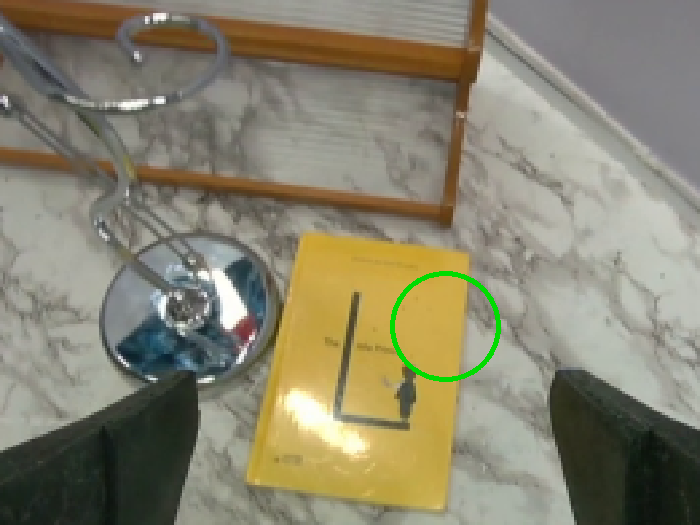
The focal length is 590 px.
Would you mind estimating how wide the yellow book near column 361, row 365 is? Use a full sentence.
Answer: The physical width of the yellow book near column 361, row 365 comes out to 5.8 inches.
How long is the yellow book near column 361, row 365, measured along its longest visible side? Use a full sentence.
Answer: The physical length of the yellow book near column 361, row 365 comes to roughly 8.4 inches.
